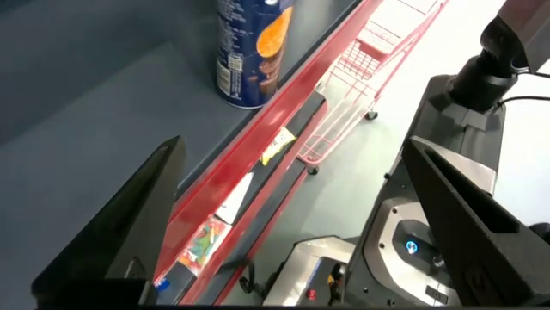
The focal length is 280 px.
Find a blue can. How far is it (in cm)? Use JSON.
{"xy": [254, 20], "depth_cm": 21.9}
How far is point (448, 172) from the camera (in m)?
0.105
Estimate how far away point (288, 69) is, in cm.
33.2
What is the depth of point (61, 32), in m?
0.308
